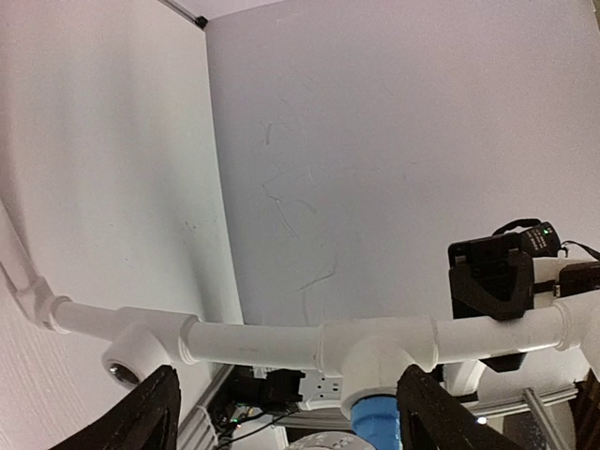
**the camera and pixel (x=372, y=341) less than 40 cm apart? (Y/N)**
Y

**How far is pixel (x=505, y=173) beyond pixel (x=277, y=346) as seen from the camera? Give it in cm.**
Depth difference is 39.7 cm.

**Please tell me the depth of pixel (x=388, y=227) as seen from the camera. Give it in cm.**
Around 64.6 cm.

**From the camera, how far is pixel (x=486, y=415)? Give it in cm.**
I'd estimate 63.3 cm.

**which one closer to camera, pixel (x=117, y=214) or pixel (x=518, y=104)?**
I'd say pixel (x=117, y=214).

**In the actual world, pixel (x=372, y=341) is how far from pixel (x=277, y=346)? Give it in cm.**
Straight line: 5.3 cm.

**Compute the norm of the vector from pixel (x=388, y=227) to pixel (x=518, y=104). Give it in cm.**
About 40.2 cm, straight-line.

